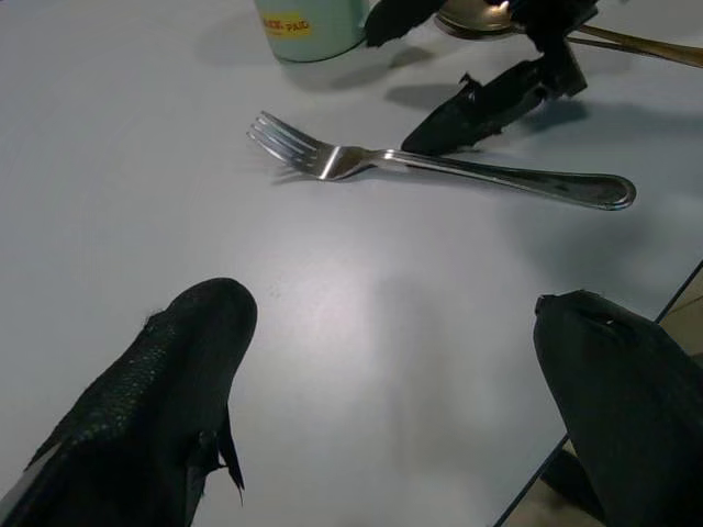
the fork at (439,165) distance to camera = 22.9 centimetres
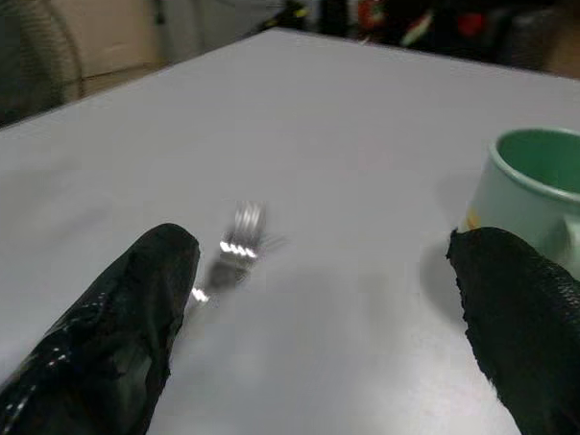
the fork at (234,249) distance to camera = 27.9 centimetres
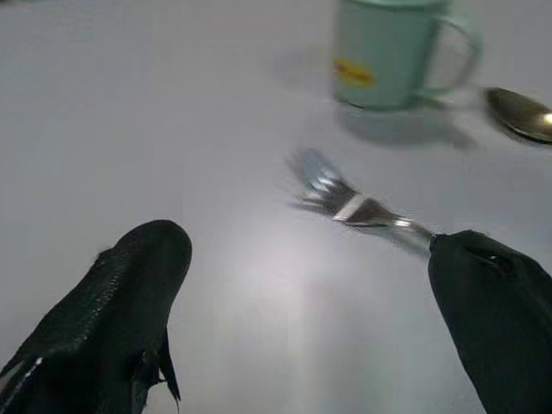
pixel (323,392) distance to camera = 16.0 centimetres
